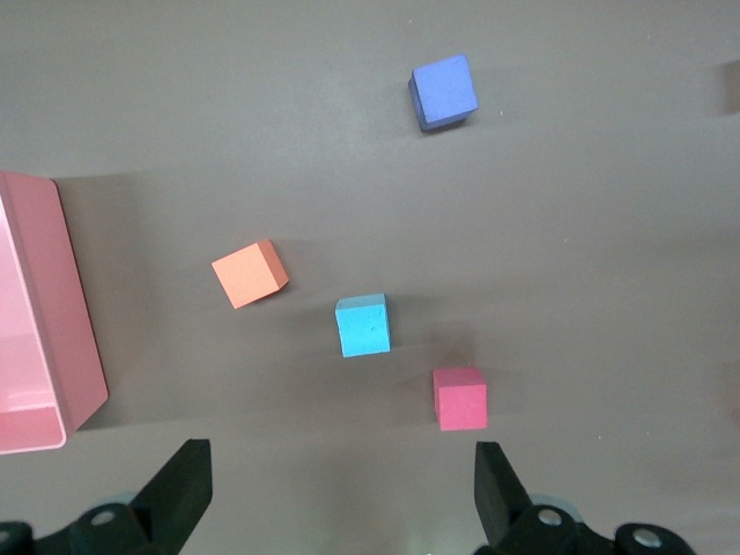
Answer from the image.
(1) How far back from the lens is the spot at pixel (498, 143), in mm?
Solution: 549
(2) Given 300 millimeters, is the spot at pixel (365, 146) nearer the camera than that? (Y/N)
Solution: N
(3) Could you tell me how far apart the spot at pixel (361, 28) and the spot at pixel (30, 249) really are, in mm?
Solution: 453
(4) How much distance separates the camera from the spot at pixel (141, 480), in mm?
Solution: 640
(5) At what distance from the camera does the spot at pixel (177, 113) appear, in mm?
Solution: 542
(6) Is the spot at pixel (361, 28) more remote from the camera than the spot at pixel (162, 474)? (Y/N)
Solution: Y
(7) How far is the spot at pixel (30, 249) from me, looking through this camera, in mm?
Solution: 496
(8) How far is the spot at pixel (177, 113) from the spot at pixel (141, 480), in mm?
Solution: 509
